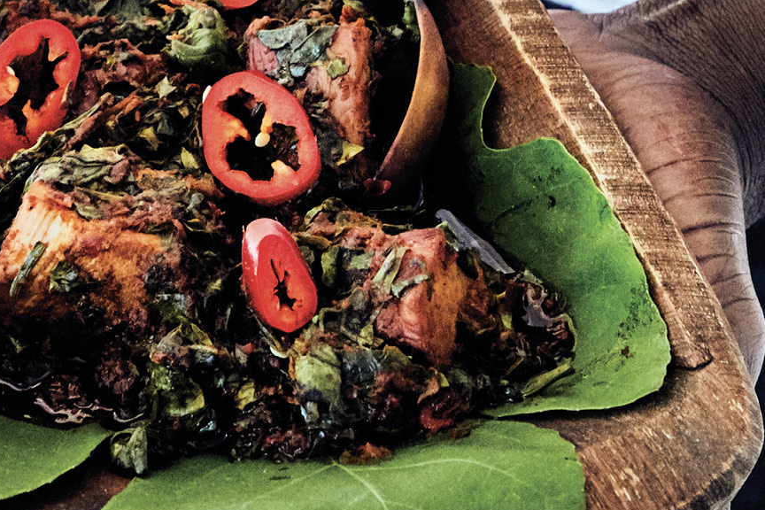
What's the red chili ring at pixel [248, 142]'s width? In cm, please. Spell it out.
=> Three centimetres.
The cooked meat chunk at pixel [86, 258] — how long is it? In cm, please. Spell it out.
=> Five centimetres.
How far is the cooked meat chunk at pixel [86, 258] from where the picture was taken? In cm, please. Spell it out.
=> Sixty centimetres.
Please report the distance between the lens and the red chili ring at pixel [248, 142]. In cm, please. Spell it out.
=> Sixty-five centimetres.
